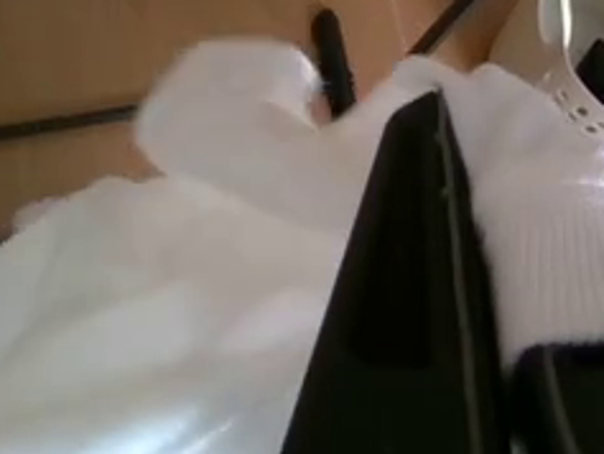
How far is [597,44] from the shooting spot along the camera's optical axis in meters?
1.423

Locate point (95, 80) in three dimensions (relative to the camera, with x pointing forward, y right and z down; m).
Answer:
(1.282, -0.307, -0.223)

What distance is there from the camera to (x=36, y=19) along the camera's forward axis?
4.202 ft

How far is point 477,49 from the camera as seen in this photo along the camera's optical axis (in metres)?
1.417

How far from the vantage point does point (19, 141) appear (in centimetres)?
124.8

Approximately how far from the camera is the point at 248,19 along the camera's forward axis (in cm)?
134.5

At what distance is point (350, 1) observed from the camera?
54.62 inches

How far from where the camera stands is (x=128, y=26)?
130.5 cm

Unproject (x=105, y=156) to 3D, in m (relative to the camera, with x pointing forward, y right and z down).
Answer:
(1.269, -0.286, -0.107)

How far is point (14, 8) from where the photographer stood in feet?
4.185

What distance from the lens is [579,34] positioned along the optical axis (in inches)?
56.64

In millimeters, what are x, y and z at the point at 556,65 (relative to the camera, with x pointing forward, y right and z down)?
(1099, 349, -223)
